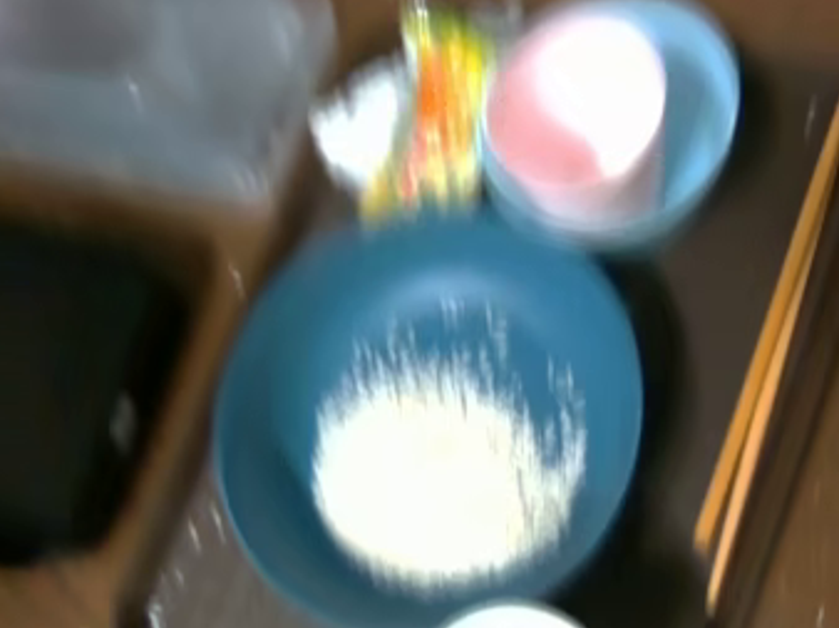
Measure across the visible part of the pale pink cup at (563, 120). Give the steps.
True size ≈ 7.3 cm
Opposite edges: (485, 120), (661, 120)
Size in the image = 661 - 485 = 176 px
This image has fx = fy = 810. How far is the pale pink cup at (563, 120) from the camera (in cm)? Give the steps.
Distance = focal length × true size / size in the image = 810 × 7.3 / 176 = 33.6 cm
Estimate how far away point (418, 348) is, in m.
0.415
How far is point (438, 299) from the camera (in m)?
0.416
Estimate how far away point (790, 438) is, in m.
0.358
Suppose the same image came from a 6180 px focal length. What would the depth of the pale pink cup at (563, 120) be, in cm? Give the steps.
Distance = focal length × true size / size in the image = 6180 × 7.3 / 176 = 256.3 cm
